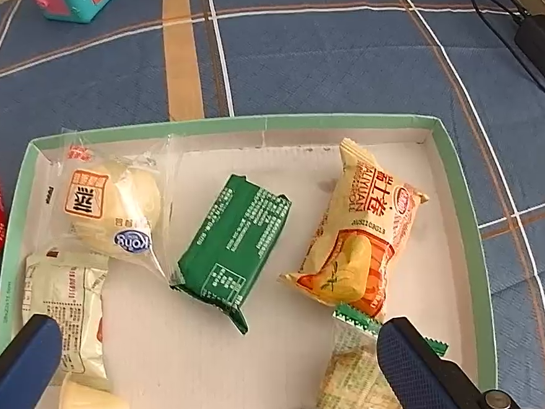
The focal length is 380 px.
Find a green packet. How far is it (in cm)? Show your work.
Pixel: (234, 240)
Edges: (209, 304), (253, 182)
Apparent span = sqrt((253 - 209)^2 + (304 - 182)^2) = 130 px
Physical span ≈ 7.3 cm
Distance = focal length * physical span / apparent span = 380 * 7.3 / 130 = 21.3 cm
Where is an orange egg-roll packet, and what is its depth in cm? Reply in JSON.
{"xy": [358, 235], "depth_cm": 18.7}
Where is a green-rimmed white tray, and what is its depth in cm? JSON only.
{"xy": [241, 126], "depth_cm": 24.3}
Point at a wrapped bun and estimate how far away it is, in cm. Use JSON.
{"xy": [110, 203], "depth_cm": 19.7}
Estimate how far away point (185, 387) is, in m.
0.203
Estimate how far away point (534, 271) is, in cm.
20.0
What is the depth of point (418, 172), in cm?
23.9
